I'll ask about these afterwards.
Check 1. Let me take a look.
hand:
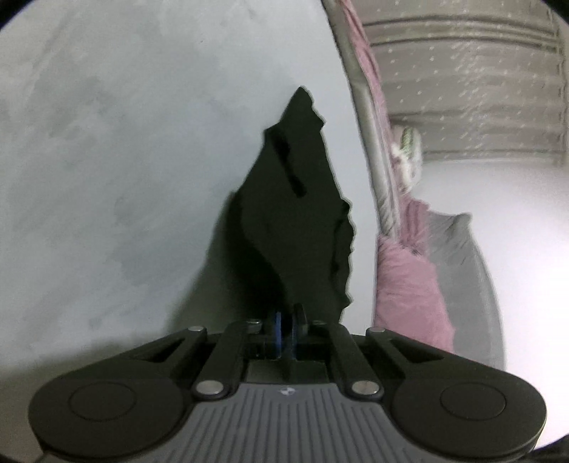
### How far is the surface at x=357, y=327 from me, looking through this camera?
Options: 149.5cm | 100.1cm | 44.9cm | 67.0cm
67.0cm

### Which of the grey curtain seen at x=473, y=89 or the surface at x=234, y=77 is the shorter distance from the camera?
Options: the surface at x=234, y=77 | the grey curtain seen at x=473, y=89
the surface at x=234, y=77

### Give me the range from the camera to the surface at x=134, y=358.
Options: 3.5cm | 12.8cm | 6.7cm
6.7cm

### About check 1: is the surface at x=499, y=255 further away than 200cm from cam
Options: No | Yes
No

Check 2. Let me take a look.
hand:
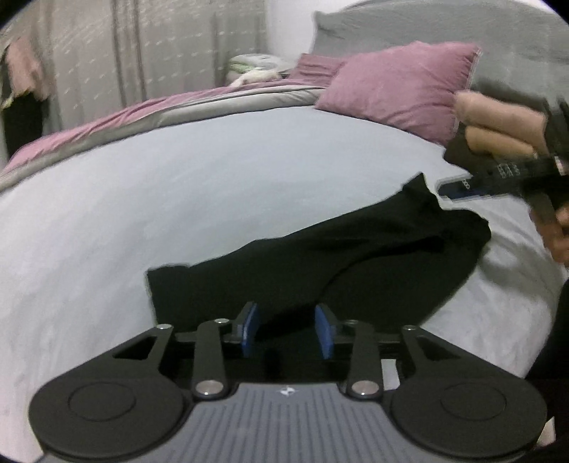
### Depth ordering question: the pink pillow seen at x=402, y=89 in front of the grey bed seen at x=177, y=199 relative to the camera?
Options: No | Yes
No

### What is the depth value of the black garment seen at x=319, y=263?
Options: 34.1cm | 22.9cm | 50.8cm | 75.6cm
22.9cm

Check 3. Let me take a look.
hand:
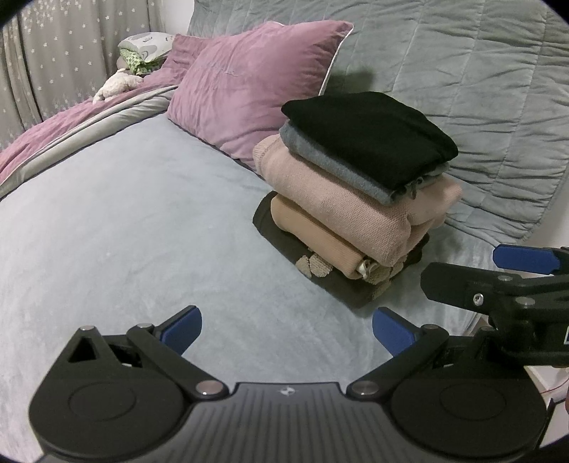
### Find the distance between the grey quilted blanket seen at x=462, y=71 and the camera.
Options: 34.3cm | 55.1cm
34.3cm

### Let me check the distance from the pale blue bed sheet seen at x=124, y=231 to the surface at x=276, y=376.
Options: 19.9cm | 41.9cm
41.9cm

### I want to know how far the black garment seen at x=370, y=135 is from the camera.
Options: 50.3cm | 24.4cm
24.4cm

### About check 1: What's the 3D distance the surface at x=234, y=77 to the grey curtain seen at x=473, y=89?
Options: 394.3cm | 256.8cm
256.8cm

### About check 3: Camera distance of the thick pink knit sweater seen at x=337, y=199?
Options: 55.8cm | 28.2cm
28.2cm

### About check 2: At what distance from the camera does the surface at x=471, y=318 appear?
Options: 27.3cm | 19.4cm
19.4cm

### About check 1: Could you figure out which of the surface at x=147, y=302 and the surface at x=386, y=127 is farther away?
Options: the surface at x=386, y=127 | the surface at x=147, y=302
the surface at x=386, y=127

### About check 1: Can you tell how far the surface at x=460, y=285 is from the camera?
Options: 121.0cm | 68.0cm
121.0cm

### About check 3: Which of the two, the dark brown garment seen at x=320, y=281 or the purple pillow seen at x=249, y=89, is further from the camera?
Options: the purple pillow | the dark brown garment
the purple pillow

